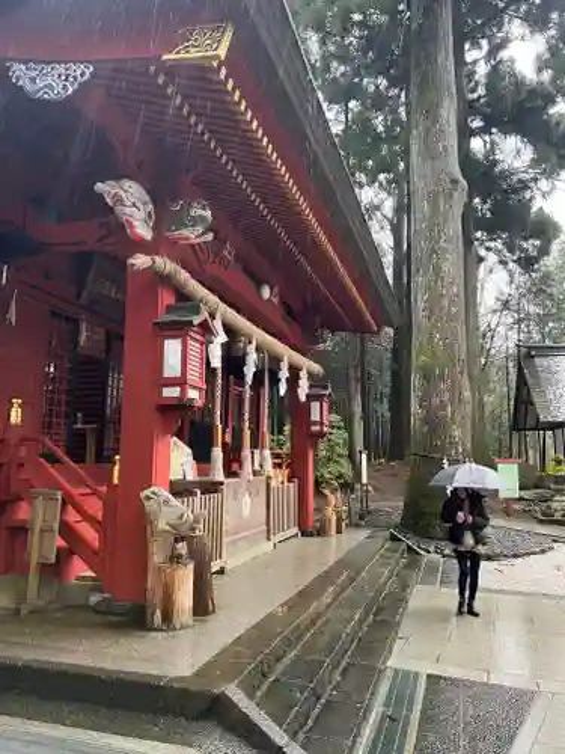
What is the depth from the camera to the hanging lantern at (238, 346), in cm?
669.9
